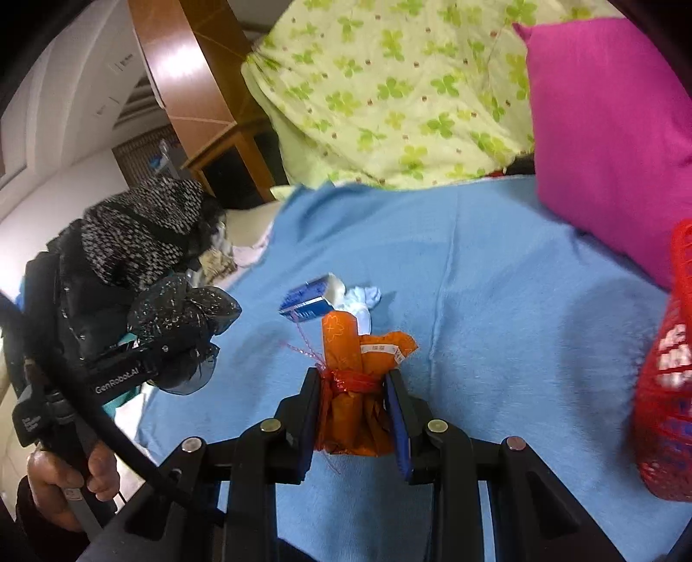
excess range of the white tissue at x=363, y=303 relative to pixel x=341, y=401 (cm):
22
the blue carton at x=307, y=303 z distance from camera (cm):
36
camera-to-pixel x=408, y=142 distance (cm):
75
